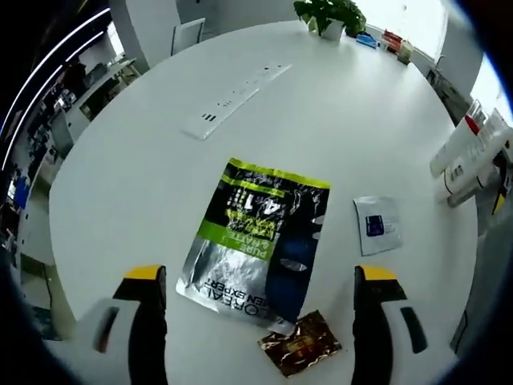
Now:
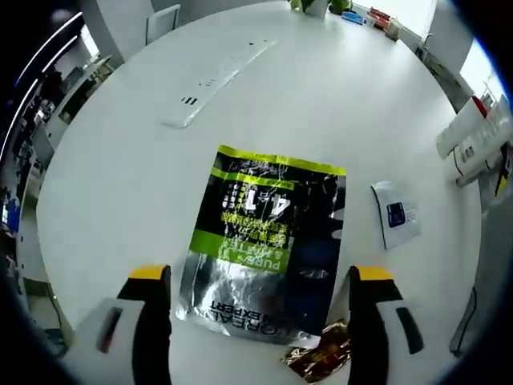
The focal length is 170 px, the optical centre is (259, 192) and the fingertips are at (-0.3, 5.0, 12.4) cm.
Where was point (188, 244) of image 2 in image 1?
[196, 232]
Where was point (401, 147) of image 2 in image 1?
[393, 166]
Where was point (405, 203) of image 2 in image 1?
[385, 216]
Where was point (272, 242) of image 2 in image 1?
[261, 235]
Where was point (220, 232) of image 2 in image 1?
[223, 224]
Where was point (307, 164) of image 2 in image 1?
[298, 178]
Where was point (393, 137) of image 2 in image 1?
[387, 157]
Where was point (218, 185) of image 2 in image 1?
[225, 188]
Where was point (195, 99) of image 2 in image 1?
[214, 116]
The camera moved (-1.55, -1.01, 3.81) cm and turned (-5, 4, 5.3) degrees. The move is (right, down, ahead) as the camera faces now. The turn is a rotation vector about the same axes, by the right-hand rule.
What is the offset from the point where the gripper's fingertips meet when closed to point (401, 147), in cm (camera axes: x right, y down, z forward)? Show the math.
Same point in image 1: (393, 166)
Lens distortion: too large to triangulate
Depth by eye: about 15.4 cm
Right of the camera: about 18.1 cm
Down from the camera: about -5.7 cm
From the fingertips = (right, down, depth) - fingertips = (18.1, -5.7, 15.4) - (-0.3, 5.0, 12.4) = (18.4, -10.7, 3.0) cm
If I closed now, would that point be between the fingertips? no
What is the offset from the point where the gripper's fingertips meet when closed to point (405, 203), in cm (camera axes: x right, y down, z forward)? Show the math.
Same point in image 1: (385, 216)
Lens distortion: too large to triangulate
Depth by eye: about 13.1 cm
Right of the camera: about 15.6 cm
Down from the camera: about 1.2 cm
From the fingertips = (right, down, depth) - fingertips = (15.6, 1.2, 13.1) - (-0.3, 5.0, 12.4) = (15.9, -3.8, 0.7) cm
If I closed now, would that point be between the fingertips? no
